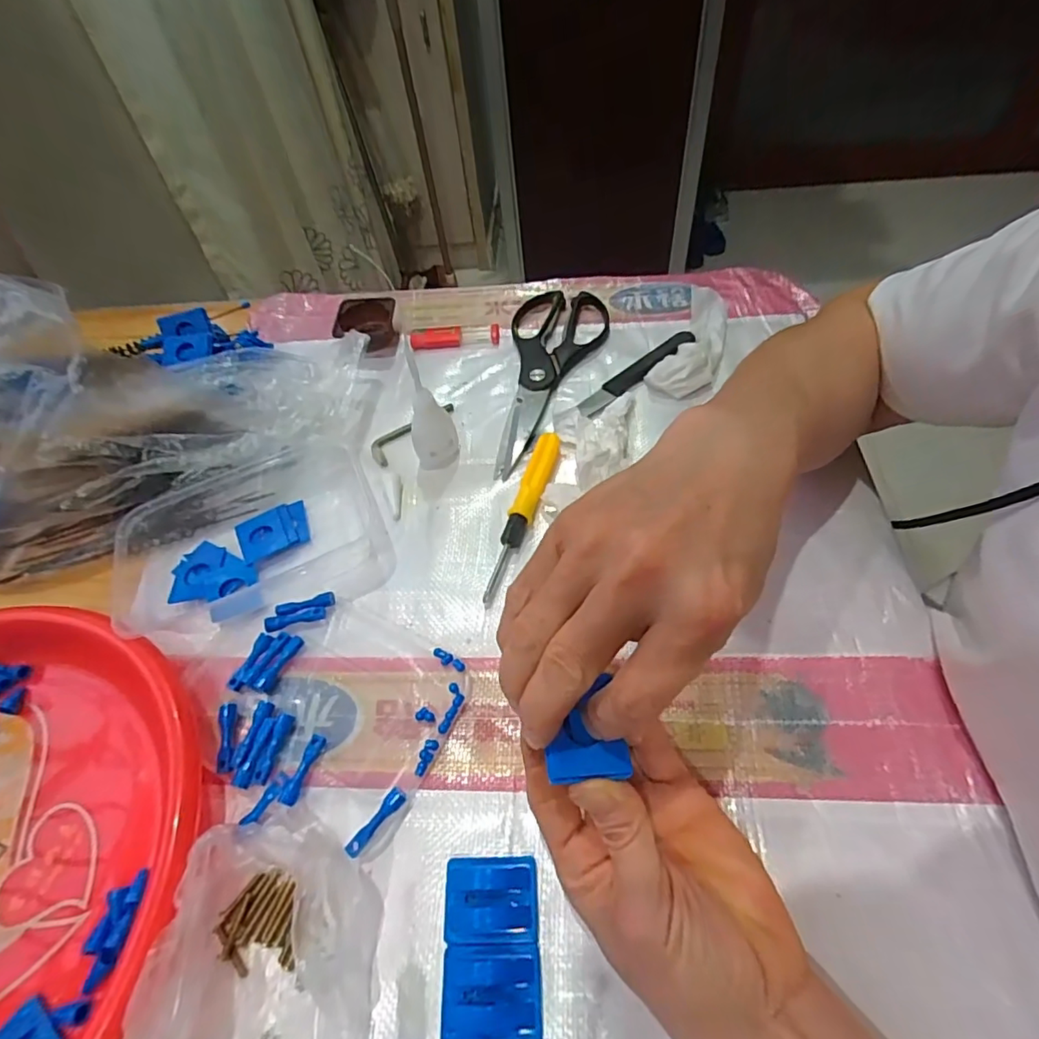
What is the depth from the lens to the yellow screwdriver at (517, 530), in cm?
39.1
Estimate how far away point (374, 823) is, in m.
0.28
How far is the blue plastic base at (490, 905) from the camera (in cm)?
26.6
